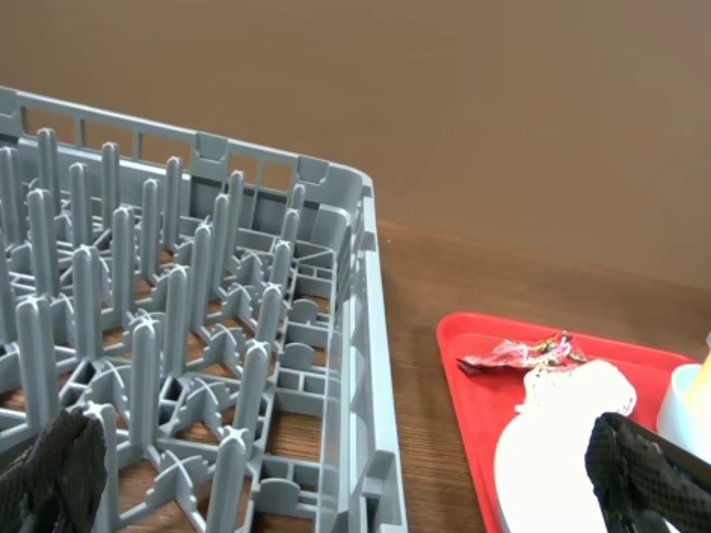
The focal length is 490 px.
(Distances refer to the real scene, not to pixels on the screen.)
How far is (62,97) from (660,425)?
2.215 ft

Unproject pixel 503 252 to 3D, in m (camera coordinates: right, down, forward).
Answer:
(0.188, -0.017, 0.627)

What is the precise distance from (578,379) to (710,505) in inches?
13.69

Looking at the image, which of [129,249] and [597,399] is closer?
[129,249]

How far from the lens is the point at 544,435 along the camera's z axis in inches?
13.31

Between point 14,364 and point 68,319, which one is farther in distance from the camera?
point 68,319

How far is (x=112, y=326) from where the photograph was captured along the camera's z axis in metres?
0.34

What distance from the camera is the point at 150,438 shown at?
0.842 feet

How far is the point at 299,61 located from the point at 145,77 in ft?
0.57

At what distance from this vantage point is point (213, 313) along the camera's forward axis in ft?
1.27

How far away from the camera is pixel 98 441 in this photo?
94 millimetres

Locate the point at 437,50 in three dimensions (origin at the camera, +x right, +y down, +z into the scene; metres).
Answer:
(0.088, -0.234, 0.532)

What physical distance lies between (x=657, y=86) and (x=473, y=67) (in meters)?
0.21

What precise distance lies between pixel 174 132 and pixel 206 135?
0.03 m

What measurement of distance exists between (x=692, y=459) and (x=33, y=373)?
0.856 feet

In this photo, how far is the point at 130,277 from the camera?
0.33 m

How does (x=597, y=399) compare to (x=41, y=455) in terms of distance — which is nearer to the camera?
(x=41, y=455)

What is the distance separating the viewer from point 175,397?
303 millimetres

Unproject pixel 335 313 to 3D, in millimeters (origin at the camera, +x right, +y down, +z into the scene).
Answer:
(-16, 38, 403)

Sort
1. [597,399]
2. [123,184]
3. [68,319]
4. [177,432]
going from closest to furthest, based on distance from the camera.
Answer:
[177,432] → [68,319] → [597,399] → [123,184]

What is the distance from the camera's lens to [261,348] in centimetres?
22.2

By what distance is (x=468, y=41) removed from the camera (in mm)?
528

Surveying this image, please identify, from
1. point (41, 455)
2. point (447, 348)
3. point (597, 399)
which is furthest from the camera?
point (447, 348)
